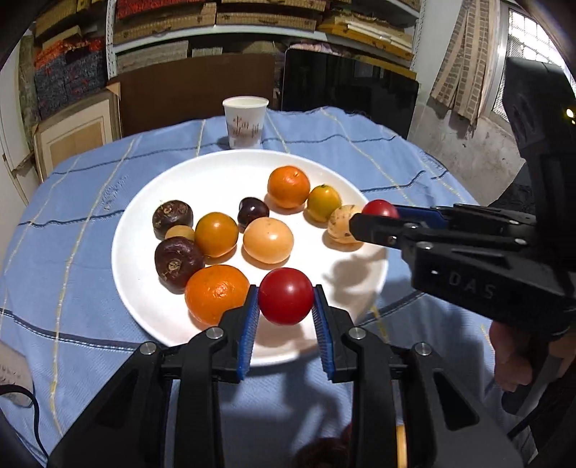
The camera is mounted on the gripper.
The distance from the camera to the white plate near (223,169) comes out to 26.3 cm.
From the lens, the point at (309,238) is about 22.1 cm away.
Seen from the camera, the large orange near (217,293) lies at a depth of 12.7 cm.
